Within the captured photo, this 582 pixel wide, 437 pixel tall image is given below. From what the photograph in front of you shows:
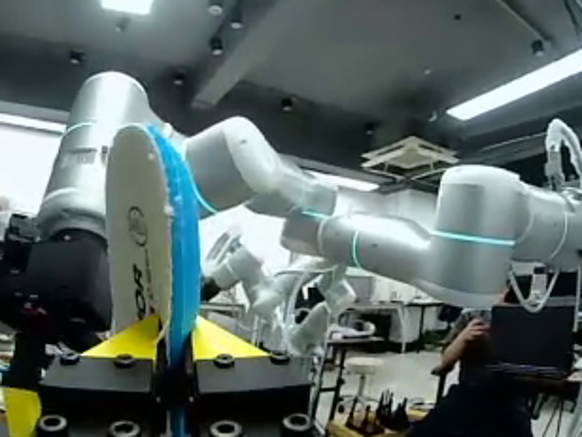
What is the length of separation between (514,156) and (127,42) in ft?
16.166

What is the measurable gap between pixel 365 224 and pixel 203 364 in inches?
19.83

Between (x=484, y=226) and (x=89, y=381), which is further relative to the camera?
(x=484, y=226)

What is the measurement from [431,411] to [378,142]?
4472 mm

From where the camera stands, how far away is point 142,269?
12.2cm

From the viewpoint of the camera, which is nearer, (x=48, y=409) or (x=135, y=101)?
(x=48, y=409)

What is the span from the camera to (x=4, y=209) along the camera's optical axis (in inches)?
148.57

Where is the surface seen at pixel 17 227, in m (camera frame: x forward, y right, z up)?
(3.591, -2.908, -0.169)

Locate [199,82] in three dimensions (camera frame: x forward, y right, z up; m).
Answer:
(4.102, -0.965, 1.489)

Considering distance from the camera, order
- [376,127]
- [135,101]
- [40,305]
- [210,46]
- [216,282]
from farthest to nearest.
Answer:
[376,127] > [210,46] > [216,282] > [135,101] > [40,305]

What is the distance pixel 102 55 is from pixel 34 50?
83.6cm

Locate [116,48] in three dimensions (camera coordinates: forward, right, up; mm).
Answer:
(3691, -1806, 1830)

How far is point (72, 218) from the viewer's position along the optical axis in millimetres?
310

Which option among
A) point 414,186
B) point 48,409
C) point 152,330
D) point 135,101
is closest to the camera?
point 48,409

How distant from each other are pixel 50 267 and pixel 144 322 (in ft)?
0.772

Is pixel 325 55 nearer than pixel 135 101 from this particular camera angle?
No

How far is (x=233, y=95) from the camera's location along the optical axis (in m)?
4.805

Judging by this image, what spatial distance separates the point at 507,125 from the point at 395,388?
136.33 inches

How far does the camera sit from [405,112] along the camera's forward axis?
5.277m

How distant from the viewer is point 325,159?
5403mm

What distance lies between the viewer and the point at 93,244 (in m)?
0.310

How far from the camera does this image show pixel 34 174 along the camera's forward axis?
13.071ft

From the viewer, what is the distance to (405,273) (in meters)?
0.531
